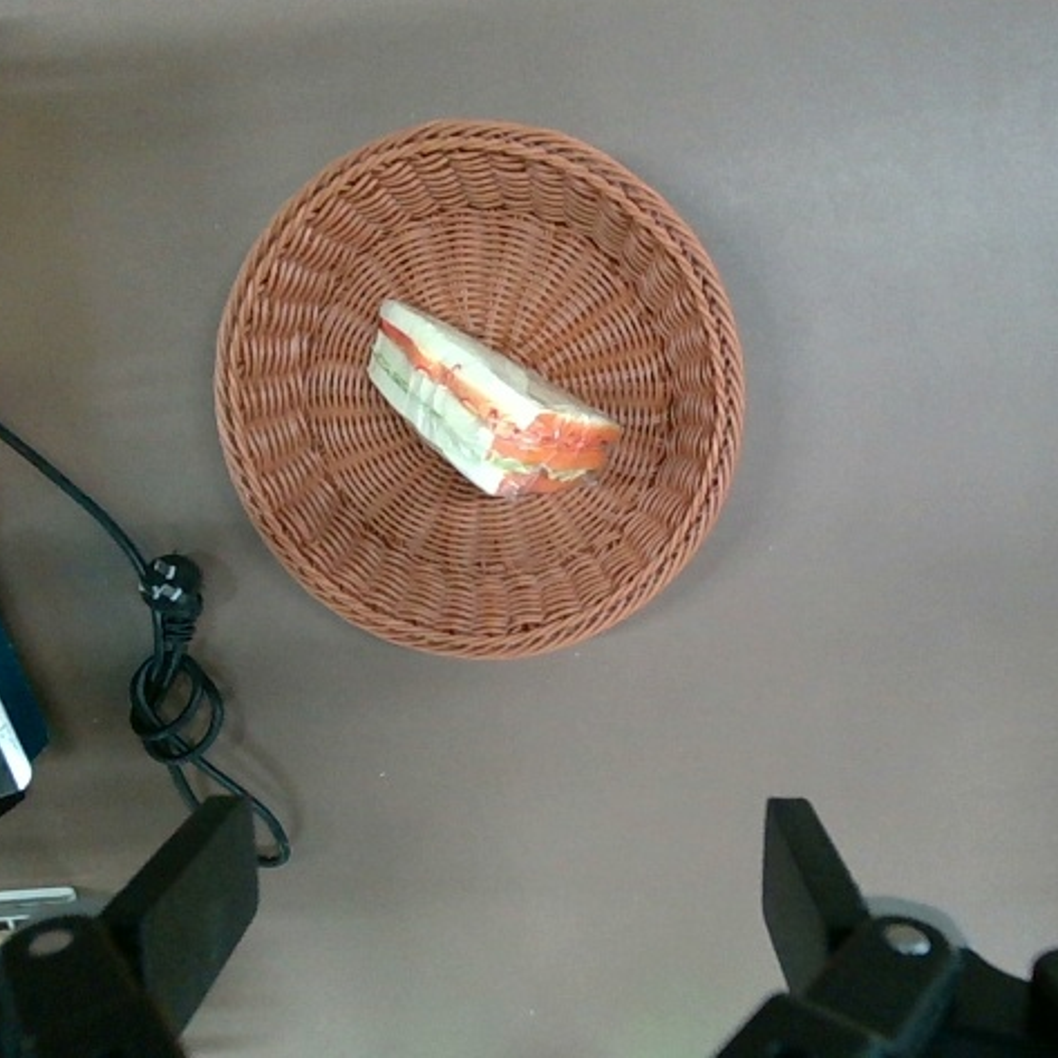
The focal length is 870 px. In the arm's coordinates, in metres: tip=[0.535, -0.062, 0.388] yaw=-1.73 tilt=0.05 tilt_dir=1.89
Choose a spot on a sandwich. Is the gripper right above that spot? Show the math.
Sandwich: pixel (486, 401)
Spot straight below the gripper: (584, 504)
Offset right in the image ≈ -0.043 m
Offset up in the image ≈ 0.066 m
Image right, in the arm's axes = (cos(yaw), sin(yaw)) = (cos(-1.73), sin(-1.73)) = (-0.159, -0.987)
Image up, in the arm's axes = (-sin(yaw), cos(yaw)) = (0.987, -0.159)
Move = offset right · image right + offset up · image up = -0.043 · (-0.159, -0.987) + 0.066 · (0.987, -0.159) = (0.072, 0.032) m
Target = tip + move = (0.535, -0.062) + (0.072, 0.032) = (0.607, -0.030) m
Distance to move = √(0.072² + 0.032²) = 0.079 m
Lined up (within 0.02 m)? 0.079 ≥ 0.02, so no
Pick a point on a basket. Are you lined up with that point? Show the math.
Basket: pixel (307, 522)
Spot straight below the gripper: (584, 504)
Offset right in the image ≈ -0.164 m
Offset up in the image ≈ -0.007 m
Image right, in the arm's axes = (cos(yaw), sin(yaw)) = (cos(-1.73), sin(-1.73)) = (-0.159, -0.987)
Image up, in the arm's axes = (-sin(yaw), cos(yaw)) = (0.987, -0.159)
Move = offset right · image right + offset up · image up = -0.164 · (-0.159, -0.987) + (-0.007) · (0.987, -0.159) = (0.019, 0.163) m
Target = tip + move = (0.535, -0.062) + (0.019, 0.163) = (0.554, 0.101) m
Distance to move = √(0.019² + 0.163²) = 0.164 m
Lined up (within 0.02 m)? 0.164 ≥ 0.02, so no
